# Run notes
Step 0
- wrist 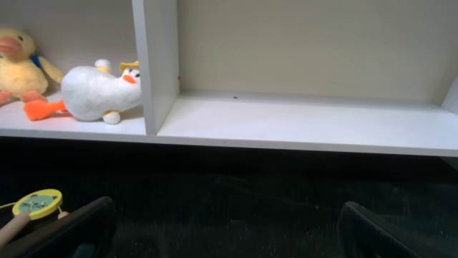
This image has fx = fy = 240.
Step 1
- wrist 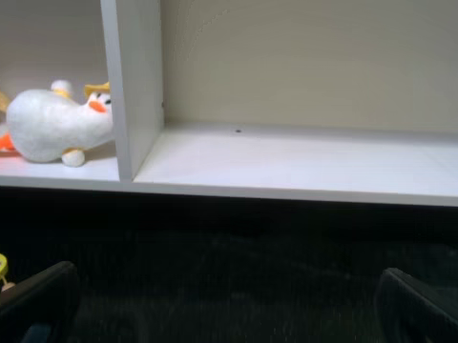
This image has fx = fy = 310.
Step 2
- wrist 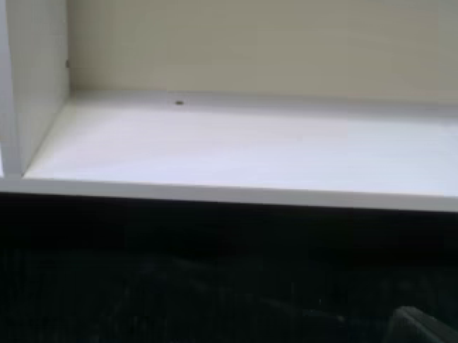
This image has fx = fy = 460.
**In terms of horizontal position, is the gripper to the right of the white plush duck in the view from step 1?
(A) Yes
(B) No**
A

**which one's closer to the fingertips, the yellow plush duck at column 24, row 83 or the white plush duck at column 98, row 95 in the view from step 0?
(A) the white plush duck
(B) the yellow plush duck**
A

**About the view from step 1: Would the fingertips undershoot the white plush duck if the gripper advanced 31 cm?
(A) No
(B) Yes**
A

